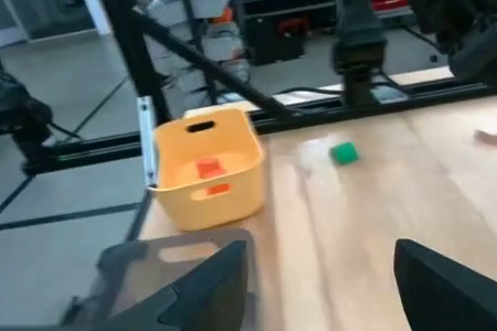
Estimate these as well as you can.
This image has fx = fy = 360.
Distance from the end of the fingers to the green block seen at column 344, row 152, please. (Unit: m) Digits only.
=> 0.430
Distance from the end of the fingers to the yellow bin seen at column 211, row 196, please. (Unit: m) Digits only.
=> 0.325
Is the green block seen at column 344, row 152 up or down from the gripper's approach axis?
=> down
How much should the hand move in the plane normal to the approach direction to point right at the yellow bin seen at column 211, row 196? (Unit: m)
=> left 0.098 and down 0.097
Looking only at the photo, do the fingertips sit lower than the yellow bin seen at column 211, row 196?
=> yes
